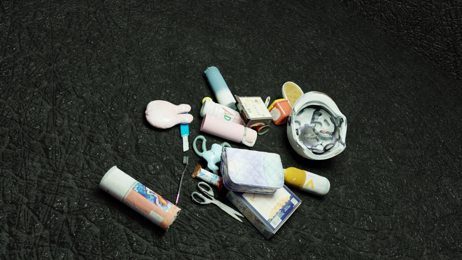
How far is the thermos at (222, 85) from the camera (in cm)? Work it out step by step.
Edges: (211, 66), (232, 109)
Actual size across the line of sight ≈ 19.1 cm
Size in pixels = √((232 - 211)² + (109 - 66)²) = 48 px
Focal length ≈ 330 px
Distance from the camera = focal length · actual size / size in pixels = 330 · 19.1 / 48 = 131.3 cm
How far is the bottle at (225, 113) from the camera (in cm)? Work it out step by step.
Edges: (199, 113), (244, 123)
Actual size across the line of sight ≈ 17.0 cm
Size in pixels = √((244 - 199)² + (123 - 113)²) = 46 px
Distance from the camera = focal length · actual size / size in pixels = 330 · 17.0 / 46 = 122.0 cm
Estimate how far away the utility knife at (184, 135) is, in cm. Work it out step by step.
Edges: (184, 123), (185, 151)
Actual size across the line of sight ≈ 9.6 cm
Size in pixels = √((185 - 184)² + (151 - 123)²) = 28 px
Distance from the camera = focal length · actual size / size in pixels = 330 · 9.6 / 28 = 113.1 cm
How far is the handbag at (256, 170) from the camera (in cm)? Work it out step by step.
Edges: (220, 168), (283, 173)
Actual size across the line of sight ≈ 19.7 cm
Size in pixels = √((283 - 220)² + (173 - 168)²) = 63 px
Distance from the camera = focal length · actual size / size in pixels = 330 · 19.7 / 63 = 103.2 cm
